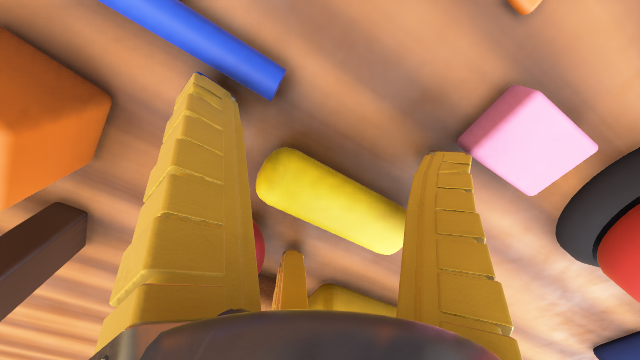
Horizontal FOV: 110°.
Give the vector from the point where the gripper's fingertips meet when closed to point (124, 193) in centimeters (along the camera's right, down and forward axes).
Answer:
(-12.4, 0.7, 1.0)

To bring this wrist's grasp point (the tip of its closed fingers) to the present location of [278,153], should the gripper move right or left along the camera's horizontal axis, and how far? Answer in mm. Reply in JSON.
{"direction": "left", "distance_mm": 19}

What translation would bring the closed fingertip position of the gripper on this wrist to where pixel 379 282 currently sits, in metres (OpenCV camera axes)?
(0.053, 0.087, 0.060)

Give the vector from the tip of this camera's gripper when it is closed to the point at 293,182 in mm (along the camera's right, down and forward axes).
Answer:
(-11, 0, -26)

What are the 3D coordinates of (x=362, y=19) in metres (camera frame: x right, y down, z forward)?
(0.018, -0.068, 0.096)

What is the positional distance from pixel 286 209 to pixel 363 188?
44 millimetres

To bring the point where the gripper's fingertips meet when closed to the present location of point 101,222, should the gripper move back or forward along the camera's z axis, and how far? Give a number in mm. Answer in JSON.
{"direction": "forward", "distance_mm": 23}

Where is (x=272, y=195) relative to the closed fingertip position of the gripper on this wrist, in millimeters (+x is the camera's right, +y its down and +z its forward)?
(-22, 6, -22)

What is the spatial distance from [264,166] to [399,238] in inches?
3.37

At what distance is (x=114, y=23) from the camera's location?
0.317 ft

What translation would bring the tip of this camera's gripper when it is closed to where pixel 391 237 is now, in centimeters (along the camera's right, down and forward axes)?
(4.3, 3.1, -0.6)

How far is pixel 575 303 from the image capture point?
21.3 centimetres

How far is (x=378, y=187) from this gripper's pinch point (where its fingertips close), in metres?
0.04

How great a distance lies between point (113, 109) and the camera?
0.12 meters

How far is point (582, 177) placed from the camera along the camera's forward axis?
13.8 centimetres

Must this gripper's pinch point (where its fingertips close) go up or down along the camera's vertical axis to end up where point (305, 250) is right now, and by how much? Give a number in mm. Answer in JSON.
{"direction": "down", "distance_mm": 53}

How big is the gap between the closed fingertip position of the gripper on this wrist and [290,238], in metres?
0.06

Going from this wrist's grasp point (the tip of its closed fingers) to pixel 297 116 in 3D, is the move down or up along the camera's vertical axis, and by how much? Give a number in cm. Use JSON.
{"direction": "up", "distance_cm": 3.5}

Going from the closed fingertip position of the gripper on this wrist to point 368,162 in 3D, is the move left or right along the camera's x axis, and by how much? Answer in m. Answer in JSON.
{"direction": "right", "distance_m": 0.030}

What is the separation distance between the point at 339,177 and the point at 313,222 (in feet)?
0.10
